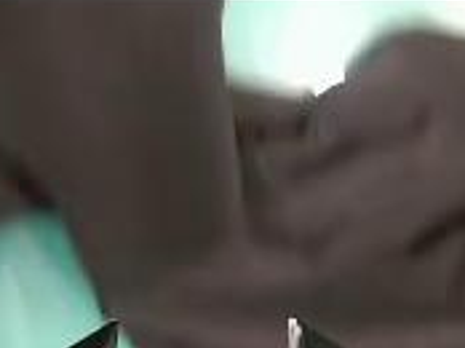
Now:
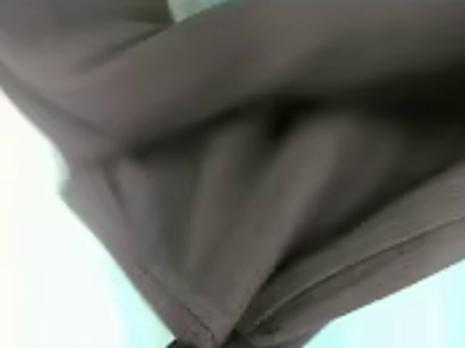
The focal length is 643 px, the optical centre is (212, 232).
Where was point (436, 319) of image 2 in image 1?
out of view
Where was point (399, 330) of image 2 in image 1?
out of view
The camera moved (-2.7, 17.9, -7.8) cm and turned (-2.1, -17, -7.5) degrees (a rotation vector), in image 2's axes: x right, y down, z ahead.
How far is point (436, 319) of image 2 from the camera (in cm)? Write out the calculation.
In image 1: out of view, so can't triangulate
Depth ~ 44.6 cm
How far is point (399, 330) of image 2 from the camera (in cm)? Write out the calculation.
In image 1: out of view, so can't triangulate
Depth ~ 44.3 cm
